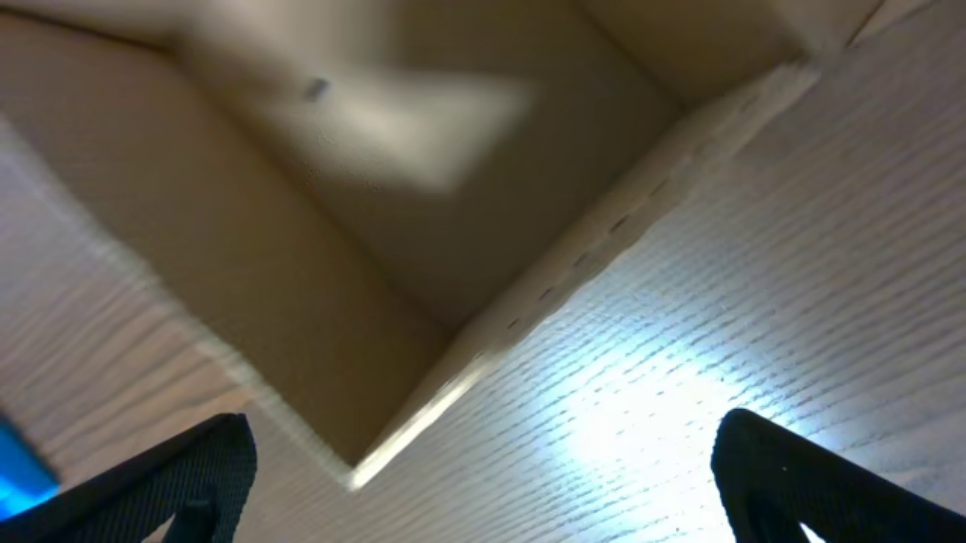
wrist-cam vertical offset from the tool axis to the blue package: 6.4 inches down.
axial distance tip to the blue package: 5.3 inches.
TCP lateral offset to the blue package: 10.5 inches left.
